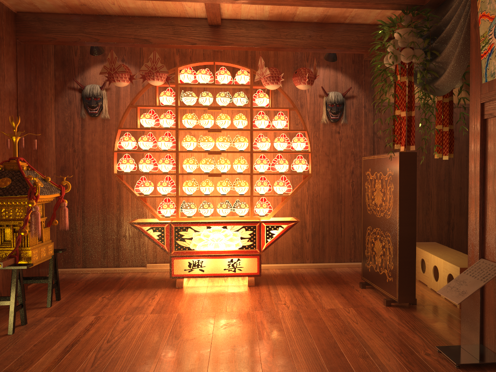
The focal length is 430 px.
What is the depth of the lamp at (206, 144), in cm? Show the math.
Endpoints: (197, 143), (214, 143)
Real span ~ 16.9 cm
Apparent span = 214 - 197 = 17 px
Depth = focal length * real span / apparent span = 430 * 16.9 / 17 = 427.5 cm
